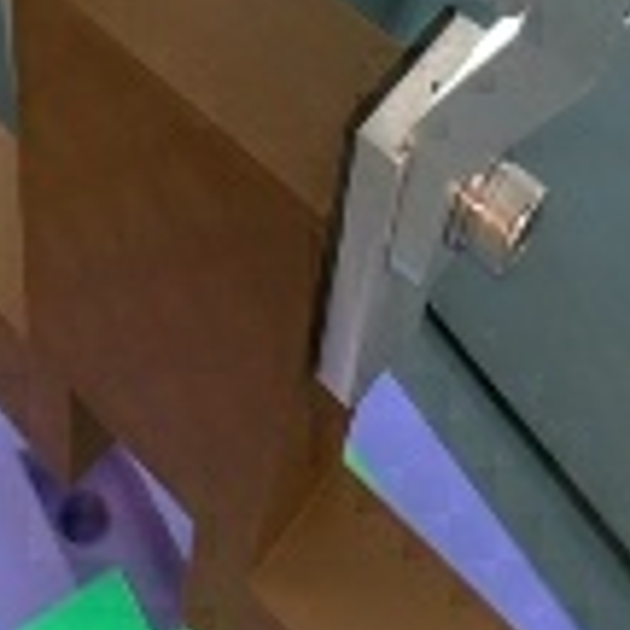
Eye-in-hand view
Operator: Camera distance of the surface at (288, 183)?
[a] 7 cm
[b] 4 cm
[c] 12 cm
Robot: [c] 12 cm
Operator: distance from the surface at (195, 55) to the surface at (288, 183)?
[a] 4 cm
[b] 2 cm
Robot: [b] 2 cm
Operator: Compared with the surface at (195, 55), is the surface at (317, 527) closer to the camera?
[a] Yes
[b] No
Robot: [b] No
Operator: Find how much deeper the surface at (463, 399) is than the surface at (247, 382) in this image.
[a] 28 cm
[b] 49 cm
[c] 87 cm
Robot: [a] 28 cm
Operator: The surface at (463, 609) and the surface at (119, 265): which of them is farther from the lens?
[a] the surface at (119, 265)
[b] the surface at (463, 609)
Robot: [b] the surface at (463, 609)
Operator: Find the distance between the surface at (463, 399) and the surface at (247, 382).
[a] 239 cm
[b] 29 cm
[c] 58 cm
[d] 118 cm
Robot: [b] 29 cm
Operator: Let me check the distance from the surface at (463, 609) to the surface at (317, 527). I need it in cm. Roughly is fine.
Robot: 3 cm.
